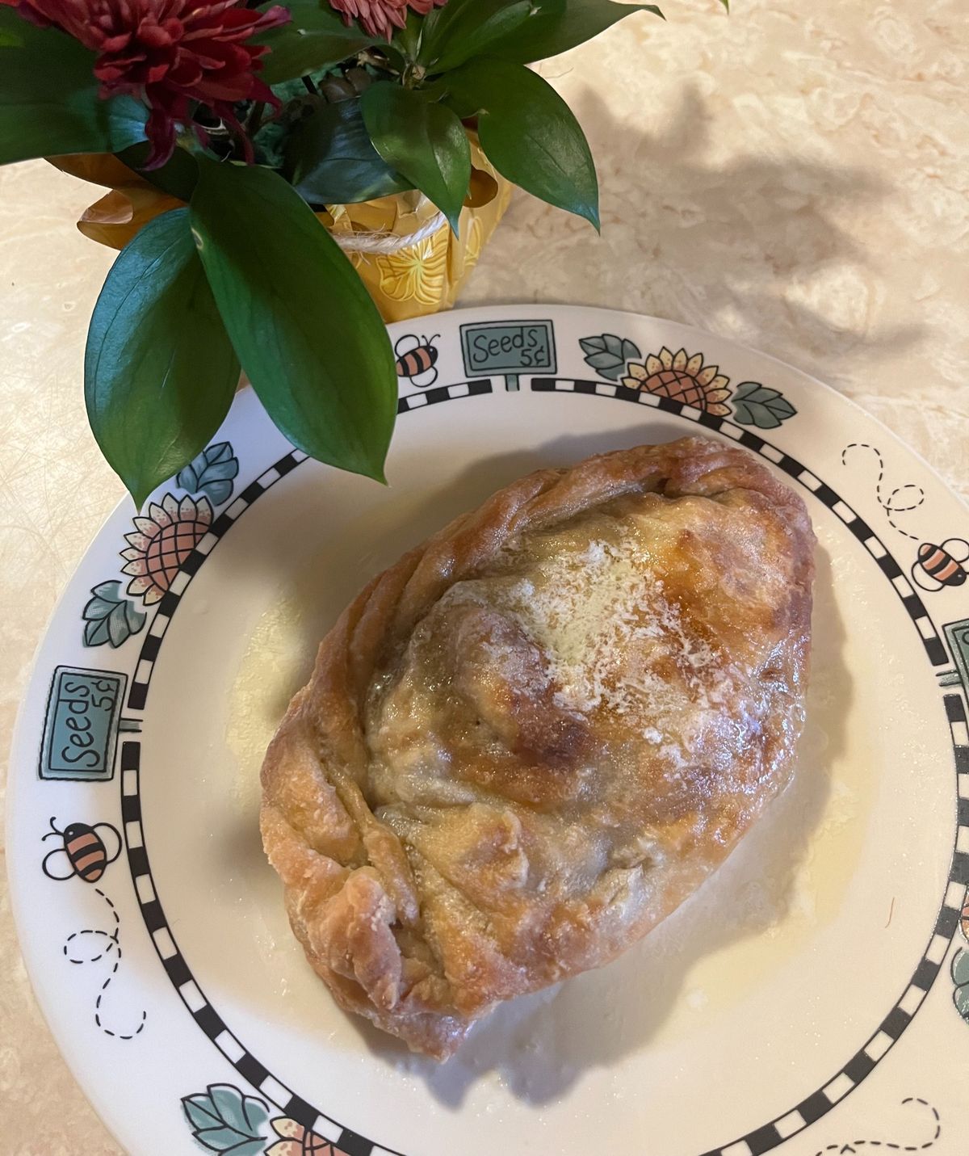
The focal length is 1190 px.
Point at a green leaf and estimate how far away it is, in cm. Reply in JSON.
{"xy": [297, 316], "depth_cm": 28.0}
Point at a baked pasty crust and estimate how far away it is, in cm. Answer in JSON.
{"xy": [543, 734], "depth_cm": 30.9}
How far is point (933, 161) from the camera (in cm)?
43.1
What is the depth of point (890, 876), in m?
0.338
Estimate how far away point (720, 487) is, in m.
0.350
